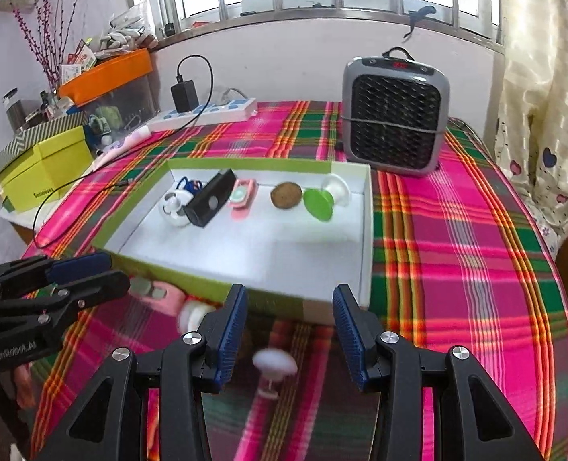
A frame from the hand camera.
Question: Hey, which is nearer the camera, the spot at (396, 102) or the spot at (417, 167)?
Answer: The spot at (396, 102).

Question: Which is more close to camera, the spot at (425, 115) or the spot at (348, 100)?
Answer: The spot at (425, 115).

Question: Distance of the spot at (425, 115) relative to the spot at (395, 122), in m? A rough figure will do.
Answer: About 0.03 m.

